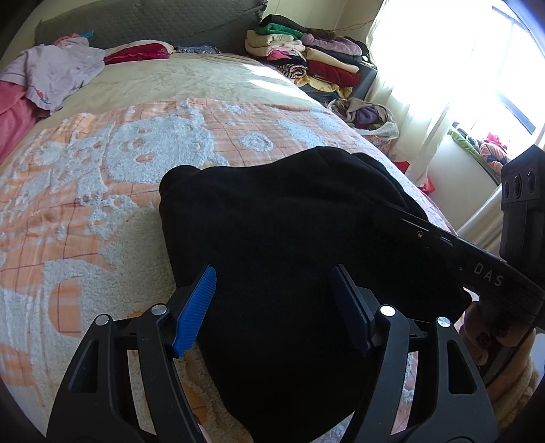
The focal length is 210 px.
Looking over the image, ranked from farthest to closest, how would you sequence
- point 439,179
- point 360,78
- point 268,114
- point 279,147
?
point 360,78
point 439,179
point 268,114
point 279,147

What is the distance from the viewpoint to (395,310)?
0.227 ft

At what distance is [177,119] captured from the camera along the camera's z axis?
0.356 m

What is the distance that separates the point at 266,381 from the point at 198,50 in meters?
1.821

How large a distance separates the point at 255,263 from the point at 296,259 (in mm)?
28

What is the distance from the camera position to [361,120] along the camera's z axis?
1278mm

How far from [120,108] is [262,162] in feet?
1.279

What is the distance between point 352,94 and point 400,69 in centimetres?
51.1

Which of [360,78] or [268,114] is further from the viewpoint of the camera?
[360,78]

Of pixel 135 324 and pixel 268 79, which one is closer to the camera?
pixel 135 324

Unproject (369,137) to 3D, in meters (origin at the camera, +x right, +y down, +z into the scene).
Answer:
(0.675, -0.552, 1.269)

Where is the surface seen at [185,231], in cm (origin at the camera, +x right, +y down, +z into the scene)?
(-6.8, 1.1, 15.4)

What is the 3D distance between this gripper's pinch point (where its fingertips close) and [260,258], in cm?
1.5

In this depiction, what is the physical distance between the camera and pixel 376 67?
1360mm

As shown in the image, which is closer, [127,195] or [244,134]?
[127,195]

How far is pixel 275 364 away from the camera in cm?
9.8

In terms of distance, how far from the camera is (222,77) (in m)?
0.685

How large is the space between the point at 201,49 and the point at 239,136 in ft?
4.893

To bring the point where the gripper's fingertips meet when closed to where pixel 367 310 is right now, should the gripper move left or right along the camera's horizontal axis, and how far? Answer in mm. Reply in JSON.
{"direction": "right", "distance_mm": 40}

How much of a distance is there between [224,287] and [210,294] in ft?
0.053

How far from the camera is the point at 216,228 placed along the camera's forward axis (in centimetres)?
15.6

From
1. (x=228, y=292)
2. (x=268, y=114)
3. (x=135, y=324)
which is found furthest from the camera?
(x=268, y=114)

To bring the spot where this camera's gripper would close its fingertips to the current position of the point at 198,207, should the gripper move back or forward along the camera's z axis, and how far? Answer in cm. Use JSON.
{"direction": "forward", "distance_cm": 3.7}

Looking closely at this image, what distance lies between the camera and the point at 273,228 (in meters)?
0.155

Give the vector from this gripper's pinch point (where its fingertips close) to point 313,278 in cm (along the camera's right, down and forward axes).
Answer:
(2.7, 0.5, 0.1)

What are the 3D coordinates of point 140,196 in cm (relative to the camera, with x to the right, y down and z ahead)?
(-15.8, -2.5, 21.5)

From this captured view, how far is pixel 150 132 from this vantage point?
0.306 m
